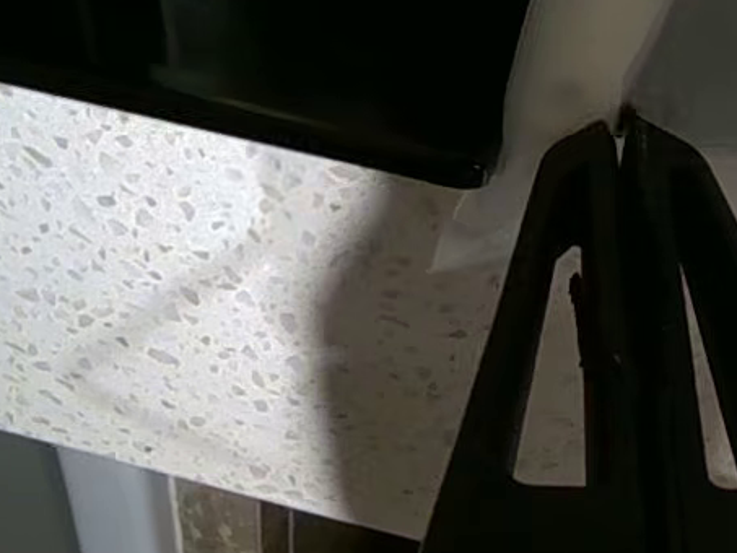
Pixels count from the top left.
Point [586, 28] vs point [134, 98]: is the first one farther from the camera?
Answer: No.
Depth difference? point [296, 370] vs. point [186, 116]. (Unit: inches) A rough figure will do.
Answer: 4 inches.
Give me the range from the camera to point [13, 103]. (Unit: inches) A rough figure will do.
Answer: 8 inches.
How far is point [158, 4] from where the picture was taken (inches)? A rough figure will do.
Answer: 6 inches.
